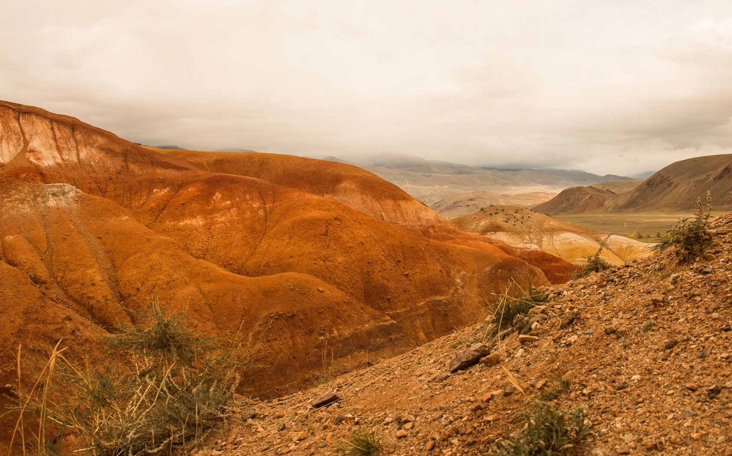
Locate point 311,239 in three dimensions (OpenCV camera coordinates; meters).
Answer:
(-4.41, 0.93, 34.24)

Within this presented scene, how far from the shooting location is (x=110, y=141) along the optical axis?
43231 millimetres

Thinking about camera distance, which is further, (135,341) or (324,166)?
(324,166)

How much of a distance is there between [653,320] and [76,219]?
3331cm

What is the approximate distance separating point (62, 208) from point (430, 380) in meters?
31.7

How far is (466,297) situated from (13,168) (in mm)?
39252

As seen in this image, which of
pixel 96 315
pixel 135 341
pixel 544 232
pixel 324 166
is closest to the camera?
pixel 135 341

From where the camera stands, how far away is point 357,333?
2790 centimetres

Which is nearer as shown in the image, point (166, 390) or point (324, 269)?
point (166, 390)

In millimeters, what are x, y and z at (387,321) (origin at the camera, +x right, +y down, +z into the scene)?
(1519, 6576, 30037)

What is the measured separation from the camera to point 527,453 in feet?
10.9

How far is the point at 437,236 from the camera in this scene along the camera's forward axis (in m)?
50.9

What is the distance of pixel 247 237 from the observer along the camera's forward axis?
36.0 metres

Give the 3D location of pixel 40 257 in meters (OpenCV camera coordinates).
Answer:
(-19.18, 1.73, 25.21)

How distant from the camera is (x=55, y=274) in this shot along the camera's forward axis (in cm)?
2483

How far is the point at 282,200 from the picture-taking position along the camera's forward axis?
4040 cm

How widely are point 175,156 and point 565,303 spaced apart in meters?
55.5

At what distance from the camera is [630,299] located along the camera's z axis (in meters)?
5.24

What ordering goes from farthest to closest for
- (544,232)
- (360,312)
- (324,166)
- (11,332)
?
1. (544,232)
2. (324,166)
3. (360,312)
4. (11,332)

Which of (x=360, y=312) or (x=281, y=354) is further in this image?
(x=360, y=312)

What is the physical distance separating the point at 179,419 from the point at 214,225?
31509 mm

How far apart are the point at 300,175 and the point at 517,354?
166 feet

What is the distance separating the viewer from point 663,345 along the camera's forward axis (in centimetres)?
416
